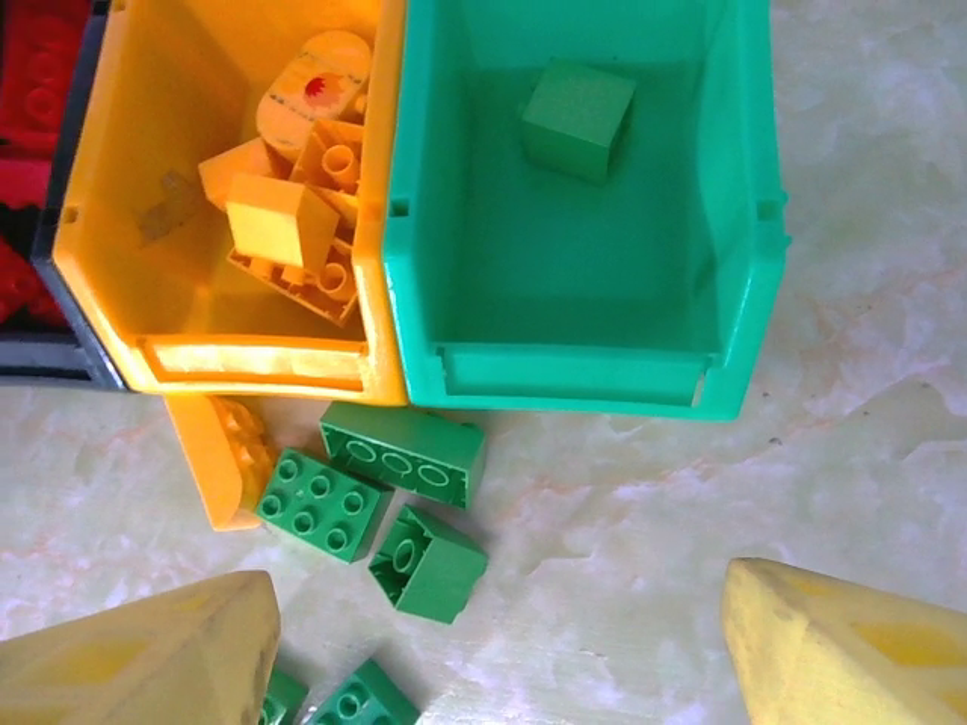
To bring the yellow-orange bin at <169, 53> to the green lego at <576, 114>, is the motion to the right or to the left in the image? right
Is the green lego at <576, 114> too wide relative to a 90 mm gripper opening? no
